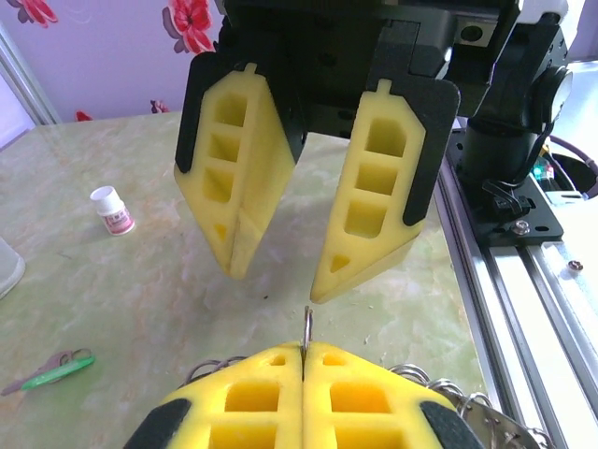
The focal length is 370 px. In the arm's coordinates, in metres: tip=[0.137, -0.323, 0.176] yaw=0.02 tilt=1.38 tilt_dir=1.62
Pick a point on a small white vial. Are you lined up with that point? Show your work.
Small white vial: pixel (110, 208)
Spot straight below the gripper: below the picture
Offset right in the picture ≈ -0.231 m
Offset up in the picture ≈ 0.253 m
Picture right, in the arm's axes = (cos(yaw), sin(yaw)) = (cos(0.02), sin(0.02)) = (1.000, 0.020)
Picture up, in the arm's axes = (-sin(yaw), cos(yaw)) = (-0.020, 1.000)
Move = offset right × picture right + offset up × picture up = -0.231 × (1.000, 0.020) + 0.253 × (-0.020, 1.000) = (-0.236, 0.248) m
Goal = tip + move = (0.137, -0.323) + (-0.236, 0.248) = (-0.099, -0.075) m
Distance to move = √((-0.236)² + 0.248²) = 0.342 m
Lined up (within 0.02 m)? 0.342 ≥ 0.02, so no
